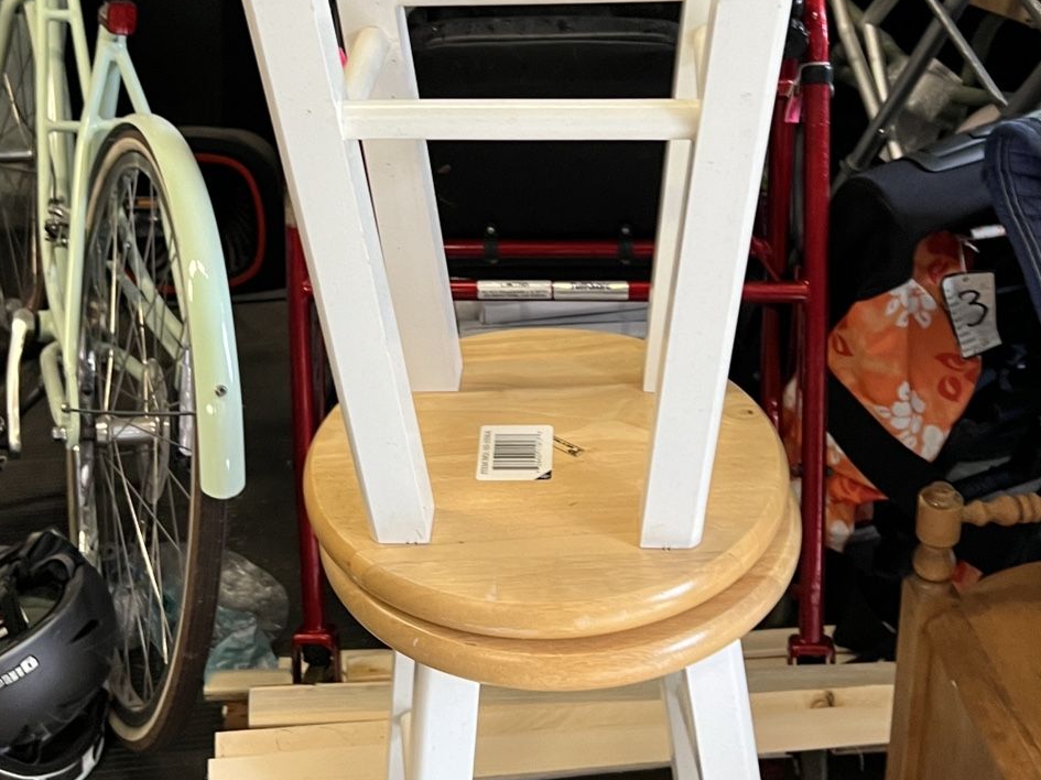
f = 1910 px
[INFO] camera depth of the black bike helmet at (9, 647): 1.97 metres.
[INFO] the red metal frame real width: 0.67 metres.
[INFO] the stack of lumber at (551, 753) distance from viewpoint: 2.02 metres.
